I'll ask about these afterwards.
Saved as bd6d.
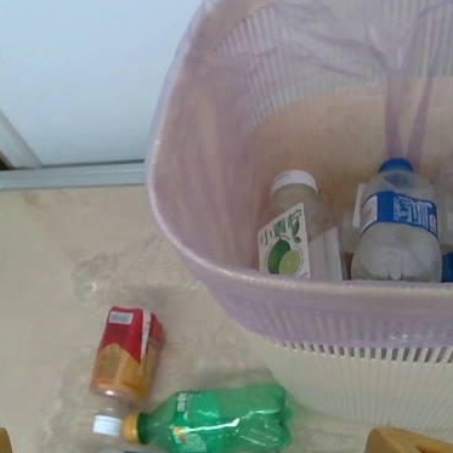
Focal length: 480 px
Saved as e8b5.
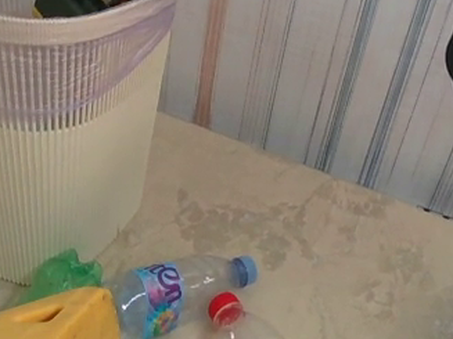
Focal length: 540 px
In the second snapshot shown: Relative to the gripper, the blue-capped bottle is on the left.
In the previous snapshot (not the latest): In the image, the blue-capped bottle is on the right.
